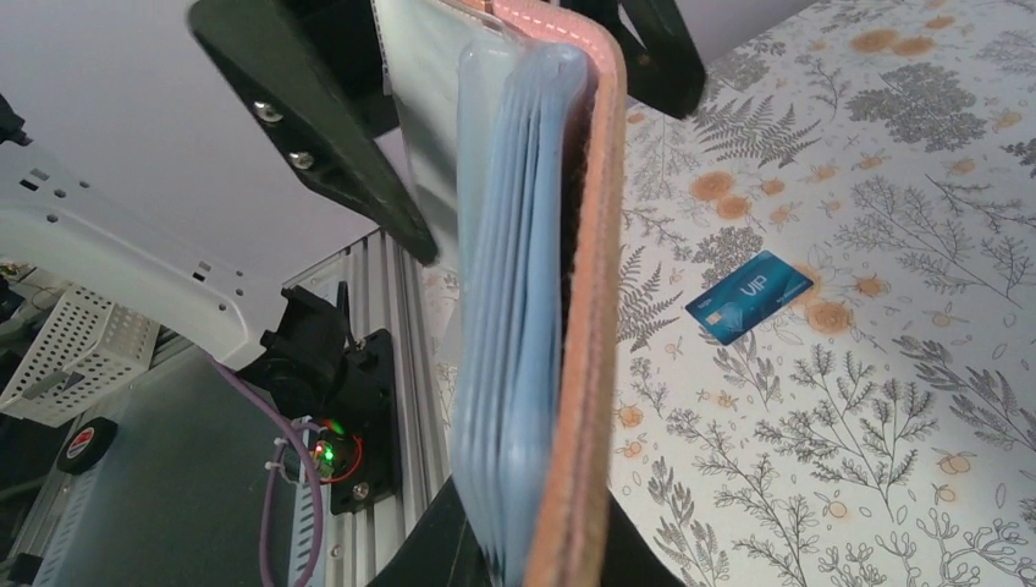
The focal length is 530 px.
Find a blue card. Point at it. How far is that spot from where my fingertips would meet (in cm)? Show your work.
Where the fingertips would meet: pixel (530, 485), depth ≈ 9.5 cm
Blue card: pixel (760, 287), depth ≈ 42.2 cm
Ahead = object depth - fingertip depth = 42.2 - 9.5 = 32.7 cm
Right of the fingertips ≈ 19.2 cm
Down from the fingertips ≈ -4.2 cm
Distance = sqrt(ahead^2 + right^2 + down^2) = sqrt(32.7^2 + 19.2^2 + (-4.2)^2) = 38.2 cm
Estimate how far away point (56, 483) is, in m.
0.72
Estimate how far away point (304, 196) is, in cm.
69.8
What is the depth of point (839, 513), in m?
0.31
